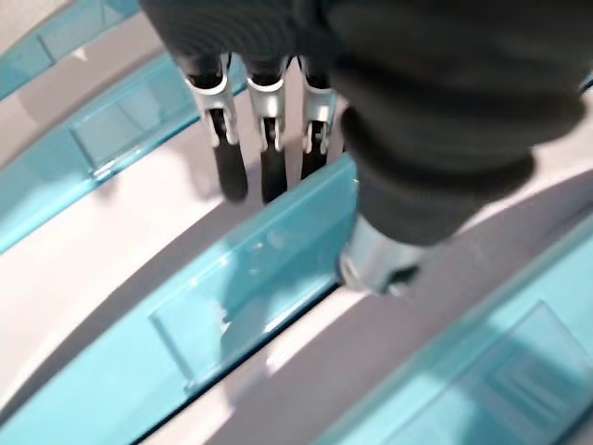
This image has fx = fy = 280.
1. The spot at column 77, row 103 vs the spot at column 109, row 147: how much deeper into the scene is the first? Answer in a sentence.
Depth-wise, the spot at column 77, row 103 exceeds the spot at column 109, row 147 by 2.7 cm.
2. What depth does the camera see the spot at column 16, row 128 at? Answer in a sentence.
In this image, the depth of the spot at column 16, row 128 is roughly 20.4 cm.
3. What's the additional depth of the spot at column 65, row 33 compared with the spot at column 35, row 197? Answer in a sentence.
Depth-wise, the spot at column 65, row 33 exceeds the spot at column 35, row 197 by 5.8 cm.
